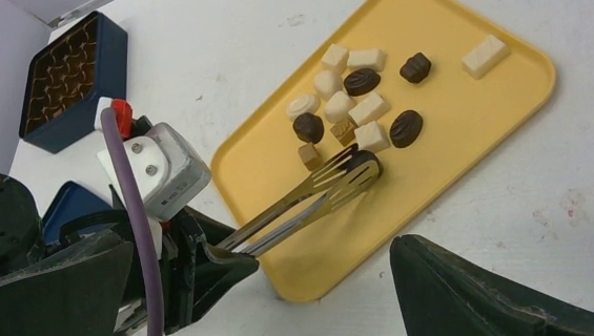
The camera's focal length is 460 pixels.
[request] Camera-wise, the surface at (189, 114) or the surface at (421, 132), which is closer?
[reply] The surface at (421, 132)
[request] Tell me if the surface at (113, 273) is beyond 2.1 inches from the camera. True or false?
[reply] True
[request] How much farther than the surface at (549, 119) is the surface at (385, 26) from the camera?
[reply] 4.5 inches
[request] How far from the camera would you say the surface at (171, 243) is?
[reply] 10.9 inches
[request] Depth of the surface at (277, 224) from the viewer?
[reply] 16.4 inches
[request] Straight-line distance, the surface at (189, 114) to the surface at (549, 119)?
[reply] 16.2 inches
